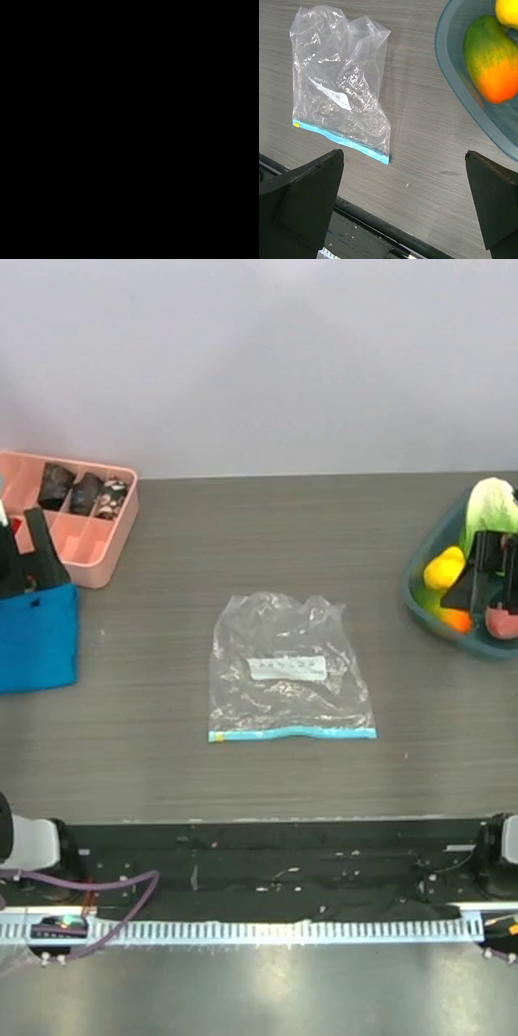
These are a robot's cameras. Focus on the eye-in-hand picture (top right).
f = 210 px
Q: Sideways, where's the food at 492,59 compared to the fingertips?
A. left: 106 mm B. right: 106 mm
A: B
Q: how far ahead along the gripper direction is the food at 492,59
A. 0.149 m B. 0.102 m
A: A
